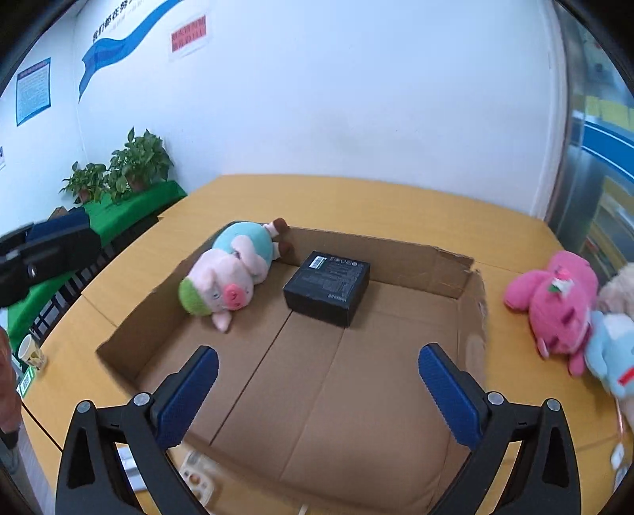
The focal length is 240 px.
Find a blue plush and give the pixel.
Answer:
[610,353]

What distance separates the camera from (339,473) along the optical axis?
19.6 cm

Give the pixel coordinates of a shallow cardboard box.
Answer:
(317,396)

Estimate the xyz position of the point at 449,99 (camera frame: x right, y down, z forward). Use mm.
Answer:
(415, -550, 530)

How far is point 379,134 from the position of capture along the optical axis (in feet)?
2.304

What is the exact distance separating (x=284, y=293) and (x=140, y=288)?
1.193ft

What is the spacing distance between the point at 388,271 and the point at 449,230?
28.6cm

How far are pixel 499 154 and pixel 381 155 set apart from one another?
427 millimetres

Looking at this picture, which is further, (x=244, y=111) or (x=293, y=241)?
(x=244, y=111)

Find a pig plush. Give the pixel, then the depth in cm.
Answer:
[230, 273], 32.9 cm

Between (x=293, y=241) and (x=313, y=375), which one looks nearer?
(x=313, y=375)

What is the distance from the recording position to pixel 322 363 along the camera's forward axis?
0.305 metres

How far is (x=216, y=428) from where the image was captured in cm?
23.6

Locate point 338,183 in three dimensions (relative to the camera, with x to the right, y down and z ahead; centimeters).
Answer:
(7.3, -31.5, 79.9)

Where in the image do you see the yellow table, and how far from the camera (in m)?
(357, 202), 0.674 m

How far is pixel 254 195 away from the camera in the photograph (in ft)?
2.524

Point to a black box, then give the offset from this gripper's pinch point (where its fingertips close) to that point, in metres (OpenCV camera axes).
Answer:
(329, 287), offset (0.016, -0.018, 0.215)

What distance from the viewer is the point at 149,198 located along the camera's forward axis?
1012mm

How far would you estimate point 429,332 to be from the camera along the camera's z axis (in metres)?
0.326

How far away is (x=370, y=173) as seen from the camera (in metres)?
0.808

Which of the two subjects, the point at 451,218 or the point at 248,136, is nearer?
the point at 451,218

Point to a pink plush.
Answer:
(555, 301)

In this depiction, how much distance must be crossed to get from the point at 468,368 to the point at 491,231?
51.1cm
